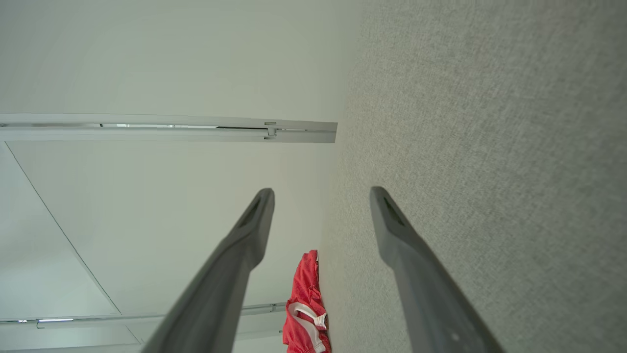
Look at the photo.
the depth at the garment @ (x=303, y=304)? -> 55.4 cm
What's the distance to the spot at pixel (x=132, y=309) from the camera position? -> 106.1 cm
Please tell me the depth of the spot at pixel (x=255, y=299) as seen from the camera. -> 122.6 cm
